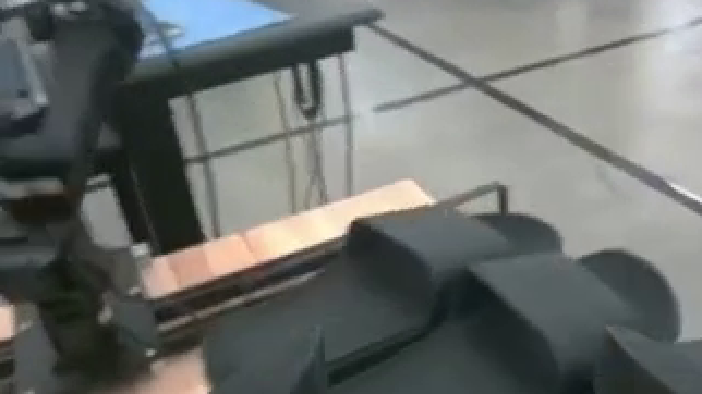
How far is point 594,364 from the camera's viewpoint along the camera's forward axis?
321mm

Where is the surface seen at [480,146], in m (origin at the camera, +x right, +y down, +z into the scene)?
(0.555, -0.210, 3.000)

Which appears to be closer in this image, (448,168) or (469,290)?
(469,290)

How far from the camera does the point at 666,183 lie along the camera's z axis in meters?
2.507

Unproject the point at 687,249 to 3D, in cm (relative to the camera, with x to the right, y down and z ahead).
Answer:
(105.8, 16.4, 215.1)

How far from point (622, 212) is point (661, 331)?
218.3 centimetres

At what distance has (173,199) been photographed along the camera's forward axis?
1062mm

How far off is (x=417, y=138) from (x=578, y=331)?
9.331 feet

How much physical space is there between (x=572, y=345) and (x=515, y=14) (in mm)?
4494

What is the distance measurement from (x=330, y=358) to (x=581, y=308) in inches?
5.23

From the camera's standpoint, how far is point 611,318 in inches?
13.51

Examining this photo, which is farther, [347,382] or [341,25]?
[341,25]

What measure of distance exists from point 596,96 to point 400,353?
3153 millimetres

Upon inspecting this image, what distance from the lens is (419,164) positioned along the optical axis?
2.936 meters

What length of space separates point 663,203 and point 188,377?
2148 millimetres

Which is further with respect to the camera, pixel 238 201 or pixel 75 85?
pixel 238 201

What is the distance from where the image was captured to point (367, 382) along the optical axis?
0.362 m

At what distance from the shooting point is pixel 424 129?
3.231m

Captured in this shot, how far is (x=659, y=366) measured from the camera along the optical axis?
3.39 inches

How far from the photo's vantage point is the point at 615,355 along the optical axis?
0.095m

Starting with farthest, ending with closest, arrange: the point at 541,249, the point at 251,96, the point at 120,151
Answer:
the point at 251,96
the point at 120,151
the point at 541,249

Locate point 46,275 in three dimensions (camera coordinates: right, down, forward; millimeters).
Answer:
(-247, 65, 593)

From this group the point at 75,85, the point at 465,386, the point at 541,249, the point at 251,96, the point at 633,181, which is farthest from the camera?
the point at 251,96
